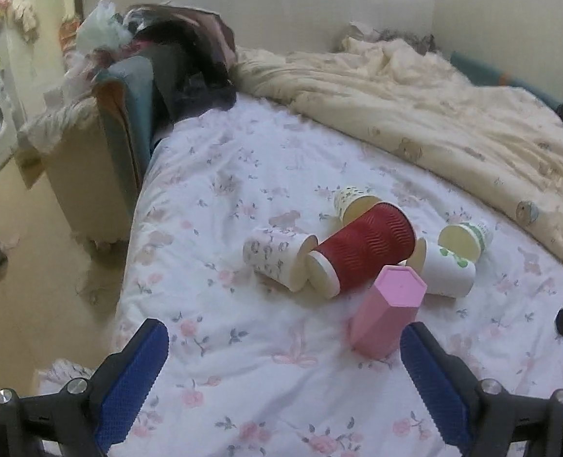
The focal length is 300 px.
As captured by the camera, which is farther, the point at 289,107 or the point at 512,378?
the point at 289,107

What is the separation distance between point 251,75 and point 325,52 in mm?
783

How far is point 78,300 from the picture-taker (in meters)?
0.853

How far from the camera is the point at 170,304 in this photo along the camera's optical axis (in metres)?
0.311

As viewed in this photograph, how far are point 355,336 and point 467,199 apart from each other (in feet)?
1.294

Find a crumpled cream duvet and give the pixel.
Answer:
(476, 122)

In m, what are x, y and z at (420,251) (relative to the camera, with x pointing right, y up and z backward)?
(0.170, -0.027, -0.338)

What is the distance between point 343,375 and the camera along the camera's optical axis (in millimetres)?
271

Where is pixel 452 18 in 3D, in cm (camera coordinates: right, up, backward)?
(97.8, 122.6, -119.5)

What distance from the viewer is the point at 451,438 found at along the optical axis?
5.8cm

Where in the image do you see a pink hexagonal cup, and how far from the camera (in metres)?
(385, 313), 0.247 metres

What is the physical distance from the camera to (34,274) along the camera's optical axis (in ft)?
2.991

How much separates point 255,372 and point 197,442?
0.094 m

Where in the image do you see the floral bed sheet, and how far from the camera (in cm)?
[261,395], 24.7 cm

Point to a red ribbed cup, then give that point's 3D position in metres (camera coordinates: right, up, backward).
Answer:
(361, 246), at (0.090, -0.020, -0.330)

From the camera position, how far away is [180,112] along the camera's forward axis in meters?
0.749

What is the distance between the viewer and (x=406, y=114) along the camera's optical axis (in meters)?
0.626

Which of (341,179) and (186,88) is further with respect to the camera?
(186,88)

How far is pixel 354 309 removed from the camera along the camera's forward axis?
0.340 meters

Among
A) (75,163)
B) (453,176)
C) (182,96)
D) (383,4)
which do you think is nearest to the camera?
(453,176)

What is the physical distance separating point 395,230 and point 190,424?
303 mm
